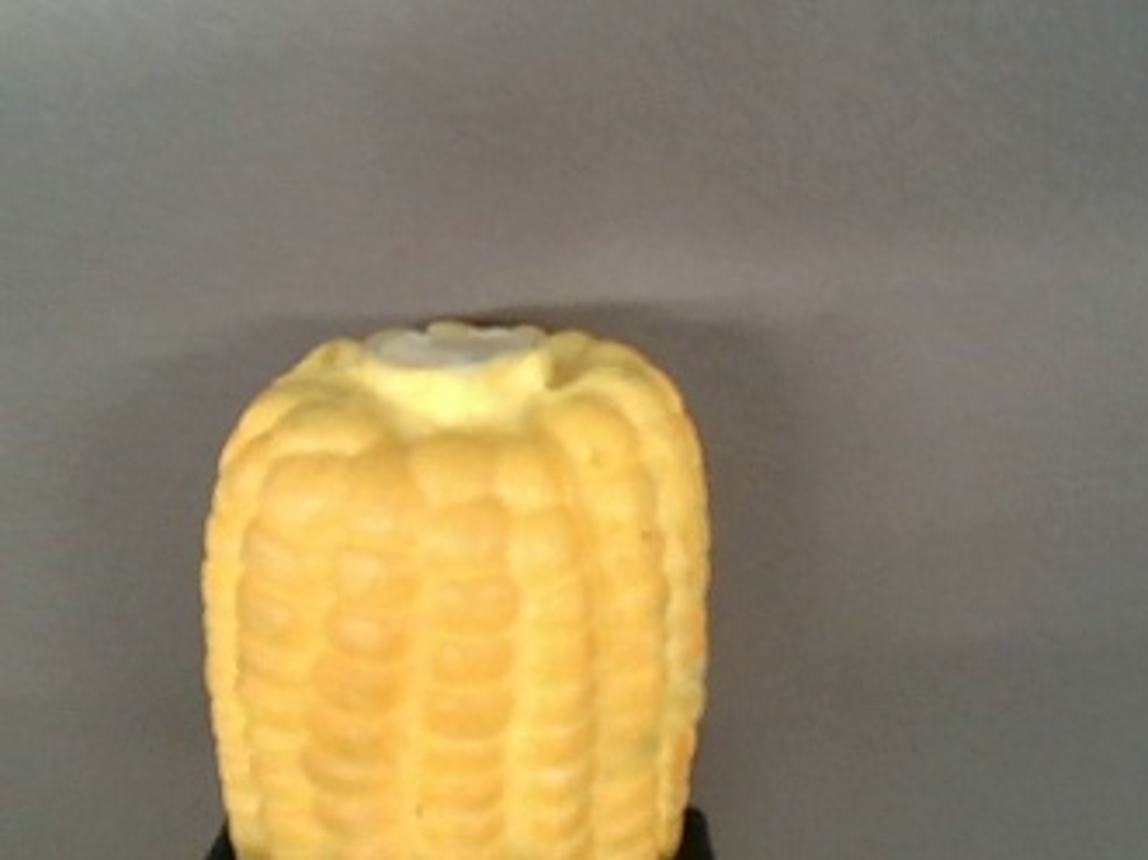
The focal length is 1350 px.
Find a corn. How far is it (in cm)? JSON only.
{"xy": [459, 521], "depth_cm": 11.9}
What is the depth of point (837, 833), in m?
0.177
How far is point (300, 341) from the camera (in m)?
0.157
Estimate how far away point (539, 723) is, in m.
0.122
